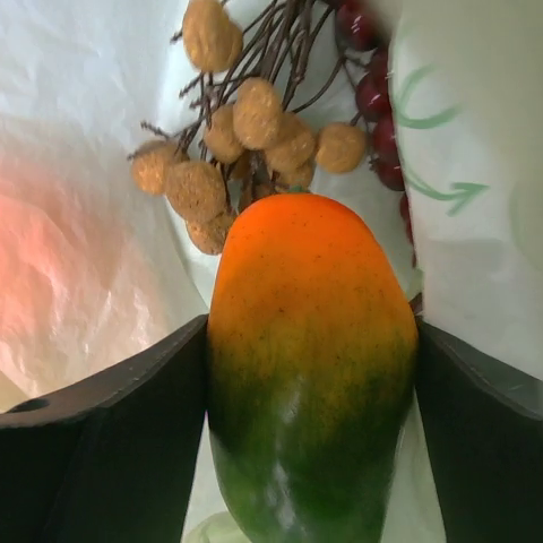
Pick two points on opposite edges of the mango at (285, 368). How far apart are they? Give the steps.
Physical size ≈ 5.7 cm
Edge pixels: (208, 368), (414, 368)
Size in the image = 414 - 208 = 206 px
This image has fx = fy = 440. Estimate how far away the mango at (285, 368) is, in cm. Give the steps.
Distance = focal length * physical size / size in the image = 440 * 5.7 / 206 = 12.2 cm
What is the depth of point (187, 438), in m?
0.116
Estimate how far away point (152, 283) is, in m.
0.229
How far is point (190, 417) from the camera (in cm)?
11.8
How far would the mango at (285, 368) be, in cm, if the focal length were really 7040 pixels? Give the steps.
Distance = focal length * physical size / size in the image = 7040 * 5.7 / 206 = 194.8 cm
